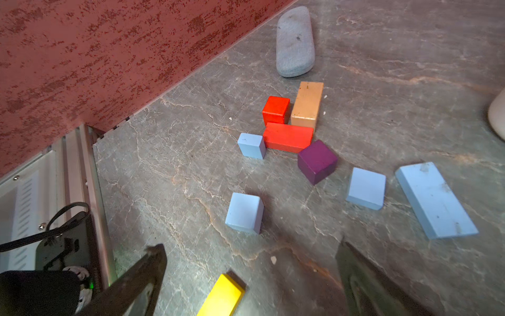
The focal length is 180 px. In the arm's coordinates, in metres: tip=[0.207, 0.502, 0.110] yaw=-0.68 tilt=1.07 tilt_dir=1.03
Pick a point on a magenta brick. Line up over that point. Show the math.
Magenta brick: at (318, 159)
Going straight down, the gripper lands at: (274, 268)
Gap right in the image ~ 0.055 m
Gap up in the image ~ 0.087 m
Image right, in the arm's axes = (cos(yaw), sin(yaw)) = (cos(-0.68), sin(-0.68)) = (0.778, -0.629)
Image up, in the arm's axes = (-sin(yaw), cos(yaw)) = (0.629, 0.778)
Move = gap right * image right + gap up * image up = 0.055 * (0.778, -0.629) + 0.087 * (0.629, 0.778) = (0.098, 0.033) m
Target = tip + move = (0.207, 0.502) + (0.098, 0.033) = (0.305, 0.535) m
Distance to move = sqrt(0.098**2 + 0.033**2) = 0.103 m
Lined up before the move (within 0.02 m)? 0.103 >= 0.02, so no
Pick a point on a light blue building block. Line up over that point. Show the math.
Light blue building block: at (367, 186)
Going straight down, the gripper lands at: (274, 268)
Gap right in the image ~ 0.097 m
Gap up in the image ~ 0.063 m
Image right, in the arm's axes = (cos(yaw), sin(yaw)) = (cos(-0.68), sin(-0.68)) = (0.778, -0.629)
Image up, in the arm's axes = (-sin(yaw), cos(yaw)) = (0.629, 0.778)
Move = gap right * image right + gap up * image up = 0.097 * (0.778, -0.629) + 0.063 * (0.629, 0.778) = (0.115, -0.012) m
Target = tip + move = (0.207, 0.502) + (0.115, -0.012) = (0.322, 0.490) m
Distance to move = sqrt(0.115**2 + (-0.012)**2) = 0.116 m
Lined up before the move (within 0.02 m)? 0.116 >= 0.02, so no
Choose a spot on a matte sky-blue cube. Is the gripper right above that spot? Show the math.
Matte sky-blue cube: at (251, 144)
Going straight down, the gripper lands at: (274, 268)
Gap right in the image ~ -0.015 m
Gap up in the image ~ 0.115 m
Image right, in the arm's axes = (cos(yaw), sin(yaw)) = (cos(-0.68), sin(-0.68)) = (0.778, -0.629)
Image up, in the arm's axes = (-sin(yaw), cos(yaw)) = (0.629, 0.778)
Move = gap right * image right + gap up * image up = -0.015 * (0.778, -0.629) + 0.115 * (0.629, 0.778) = (0.061, 0.099) m
Target = tip + move = (0.207, 0.502) + (0.061, 0.099) = (0.268, 0.601) m
Distance to move = sqrt(0.061**2 + 0.099**2) = 0.116 m
Lined up (within 0.02 m)? 0.116 >= 0.02, so no
